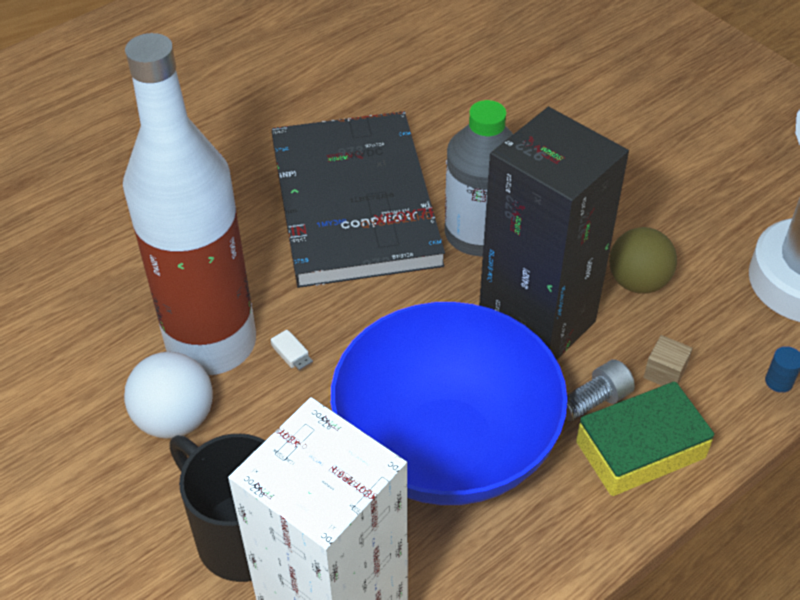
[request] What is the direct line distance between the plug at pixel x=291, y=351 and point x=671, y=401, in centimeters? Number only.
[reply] 30.6
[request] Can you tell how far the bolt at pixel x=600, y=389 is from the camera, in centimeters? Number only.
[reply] 90.4
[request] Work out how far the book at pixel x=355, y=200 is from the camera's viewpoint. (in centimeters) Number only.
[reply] 104.7
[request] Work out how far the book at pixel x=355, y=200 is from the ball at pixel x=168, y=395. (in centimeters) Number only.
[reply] 28.2
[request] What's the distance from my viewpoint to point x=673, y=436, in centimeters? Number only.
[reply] 86.2
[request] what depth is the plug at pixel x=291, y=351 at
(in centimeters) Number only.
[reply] 94.7
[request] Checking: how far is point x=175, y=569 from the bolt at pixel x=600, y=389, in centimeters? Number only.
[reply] 35.0
